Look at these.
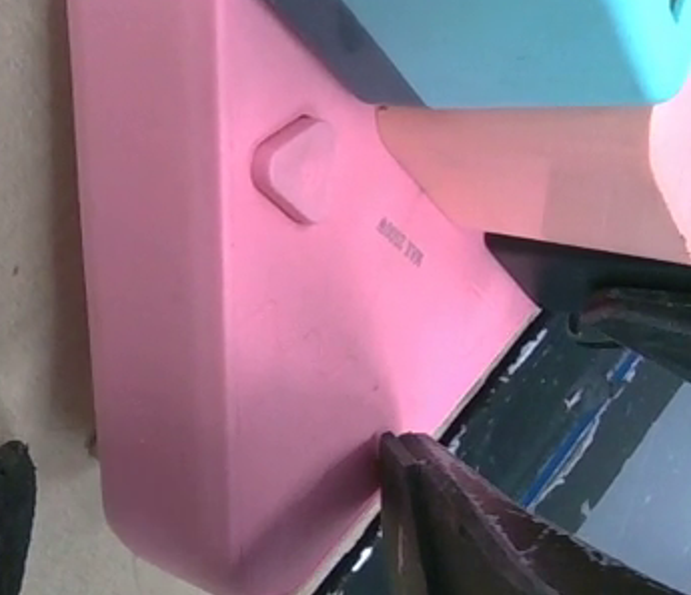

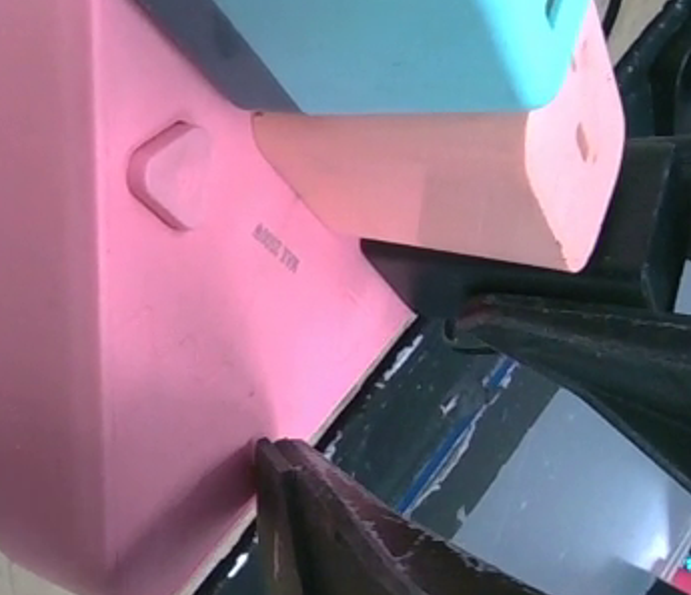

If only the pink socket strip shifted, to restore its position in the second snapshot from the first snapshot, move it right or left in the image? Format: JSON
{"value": "left"}

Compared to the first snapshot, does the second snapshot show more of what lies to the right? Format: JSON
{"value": "yes"}

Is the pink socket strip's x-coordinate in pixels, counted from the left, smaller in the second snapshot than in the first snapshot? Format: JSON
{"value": "yes"}

